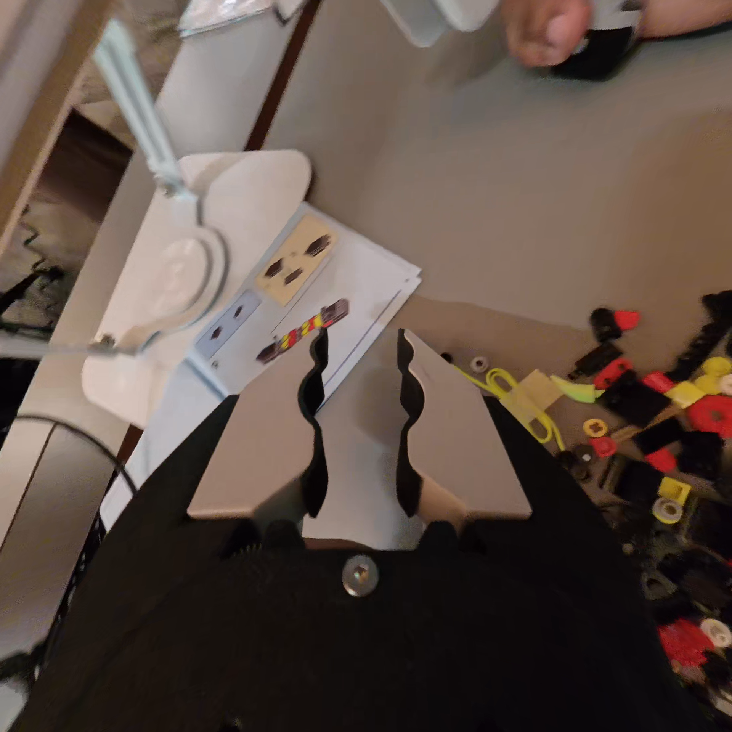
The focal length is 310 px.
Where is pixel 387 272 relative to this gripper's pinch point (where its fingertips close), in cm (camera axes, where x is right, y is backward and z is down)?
(1.3, -3.0, -4.1)

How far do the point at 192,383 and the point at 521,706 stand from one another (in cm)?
22.6

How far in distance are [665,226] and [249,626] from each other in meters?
0.20

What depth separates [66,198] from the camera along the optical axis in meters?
1.41

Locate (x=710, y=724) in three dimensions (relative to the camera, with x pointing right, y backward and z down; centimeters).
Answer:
(11.1, -9.9, 11.5)

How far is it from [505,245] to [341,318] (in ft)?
0.32

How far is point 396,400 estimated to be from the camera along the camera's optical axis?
16.4 centimetres

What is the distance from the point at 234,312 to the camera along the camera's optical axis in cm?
21.3

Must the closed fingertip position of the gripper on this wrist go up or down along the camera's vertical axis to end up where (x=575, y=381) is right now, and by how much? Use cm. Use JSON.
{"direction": "down", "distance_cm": 2.1}

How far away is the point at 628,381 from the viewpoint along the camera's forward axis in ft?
0.40

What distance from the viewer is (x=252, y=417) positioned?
86mm

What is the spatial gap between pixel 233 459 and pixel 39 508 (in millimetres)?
310

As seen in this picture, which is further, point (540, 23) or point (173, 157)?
point (173, 157)

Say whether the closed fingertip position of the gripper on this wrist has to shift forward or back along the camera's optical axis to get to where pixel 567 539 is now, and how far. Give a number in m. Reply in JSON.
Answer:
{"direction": "back", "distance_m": 0.094}

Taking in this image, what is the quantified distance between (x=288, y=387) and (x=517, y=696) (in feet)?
0.27

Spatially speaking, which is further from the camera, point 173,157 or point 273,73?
point 273,73

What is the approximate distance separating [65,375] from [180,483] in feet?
1.02

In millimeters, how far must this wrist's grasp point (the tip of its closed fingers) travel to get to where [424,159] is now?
124

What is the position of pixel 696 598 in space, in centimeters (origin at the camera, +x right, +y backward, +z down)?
(11.1, -10.3, 7.8)

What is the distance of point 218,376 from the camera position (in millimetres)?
206

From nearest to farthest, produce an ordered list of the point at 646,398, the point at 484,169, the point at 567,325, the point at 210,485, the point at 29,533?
the point at 210,485 → the point at 646,398 → the point at 567,325 → the point at 484,169 → the point at 29,533

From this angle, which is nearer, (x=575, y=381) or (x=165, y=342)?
(x=575, y=381)

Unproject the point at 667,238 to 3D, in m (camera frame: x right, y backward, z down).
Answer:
(0.133, -0.135, -0.056)

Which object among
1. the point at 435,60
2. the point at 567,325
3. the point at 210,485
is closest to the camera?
the point at 210,485

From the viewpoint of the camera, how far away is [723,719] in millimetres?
99

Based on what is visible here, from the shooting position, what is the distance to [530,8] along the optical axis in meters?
0.14

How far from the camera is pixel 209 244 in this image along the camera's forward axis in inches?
9.19
